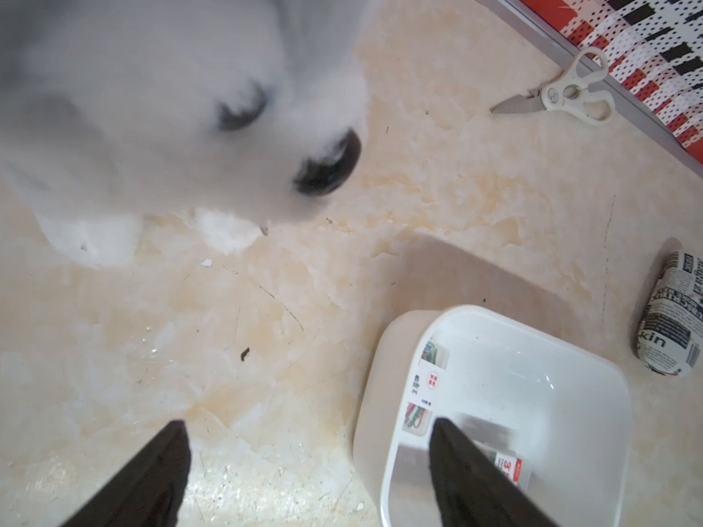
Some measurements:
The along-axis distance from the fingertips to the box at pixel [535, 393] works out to seventeen centimetres.
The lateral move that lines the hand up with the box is twenty-three centimetres to the right.
